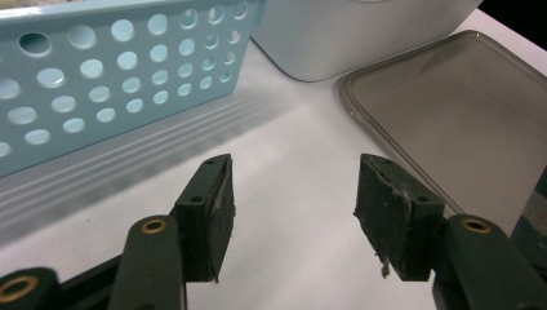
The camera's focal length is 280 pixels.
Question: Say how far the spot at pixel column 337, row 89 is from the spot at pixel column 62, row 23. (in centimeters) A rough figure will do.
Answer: 20

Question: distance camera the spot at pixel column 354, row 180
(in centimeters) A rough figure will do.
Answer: 19

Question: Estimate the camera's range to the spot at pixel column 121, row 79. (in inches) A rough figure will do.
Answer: 5

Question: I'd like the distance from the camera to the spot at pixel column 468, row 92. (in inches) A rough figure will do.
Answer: 12

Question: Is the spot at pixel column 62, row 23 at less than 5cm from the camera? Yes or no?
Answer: No

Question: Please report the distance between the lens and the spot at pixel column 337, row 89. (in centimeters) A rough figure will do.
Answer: 24

